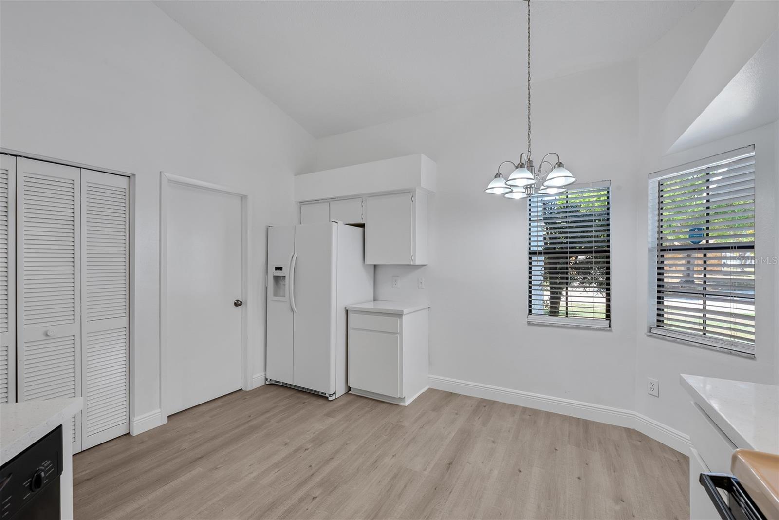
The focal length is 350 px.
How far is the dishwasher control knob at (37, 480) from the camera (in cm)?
98.3
